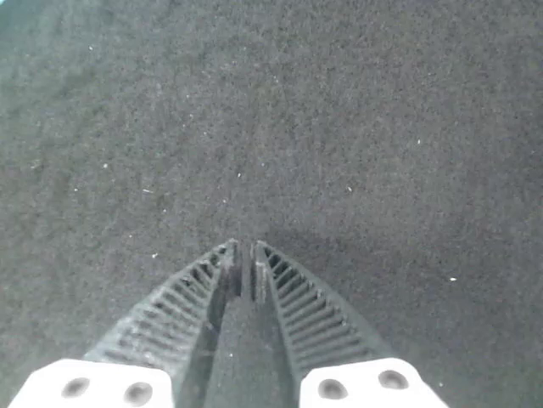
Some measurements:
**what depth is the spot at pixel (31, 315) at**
149 mm

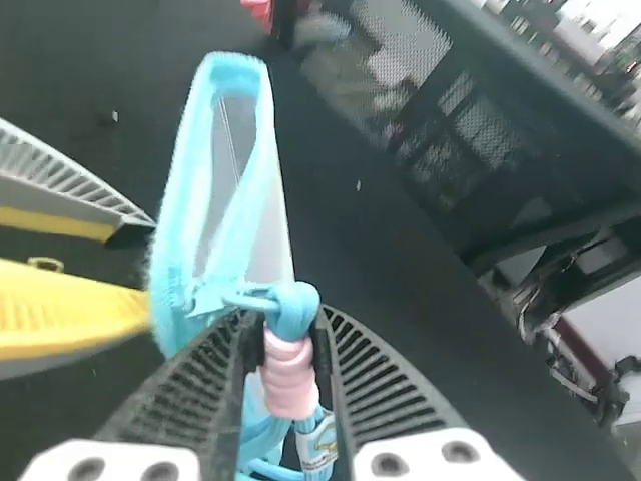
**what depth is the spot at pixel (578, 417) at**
439 mm

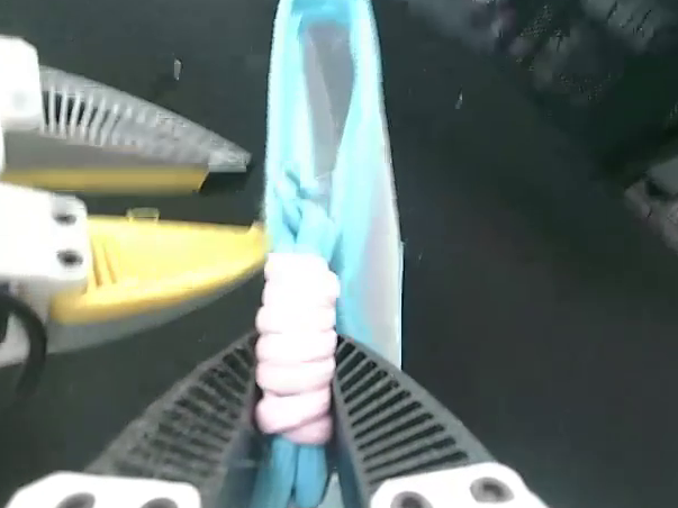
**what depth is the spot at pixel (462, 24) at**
498 mm

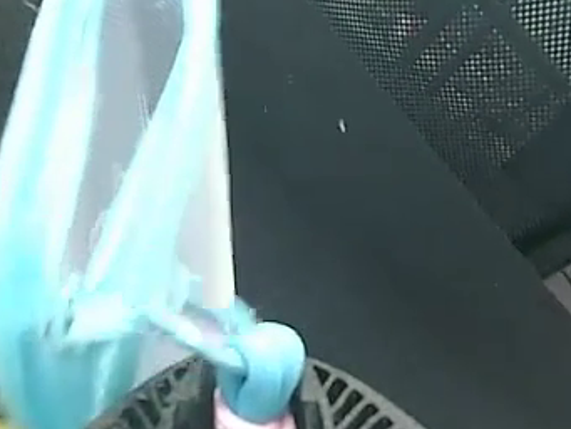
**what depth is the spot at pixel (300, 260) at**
392 mm

